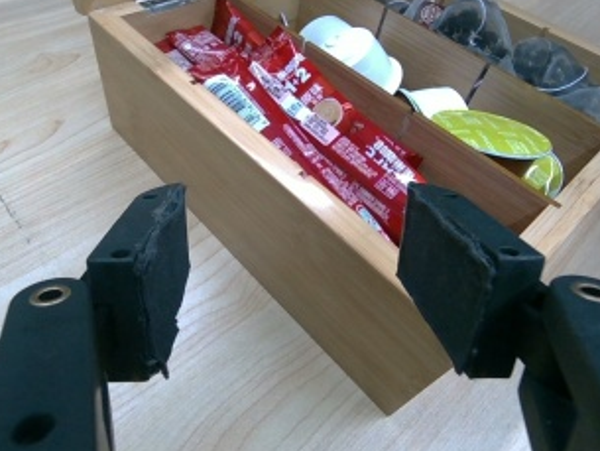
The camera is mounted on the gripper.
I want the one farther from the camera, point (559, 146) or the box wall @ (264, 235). point (559, 146)
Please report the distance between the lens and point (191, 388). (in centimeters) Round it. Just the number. 18
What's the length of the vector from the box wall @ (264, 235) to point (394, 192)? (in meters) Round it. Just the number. 0.06
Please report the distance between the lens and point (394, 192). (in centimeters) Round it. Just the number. 19
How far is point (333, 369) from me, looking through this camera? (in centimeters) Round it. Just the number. 19
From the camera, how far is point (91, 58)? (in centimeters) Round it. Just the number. 31
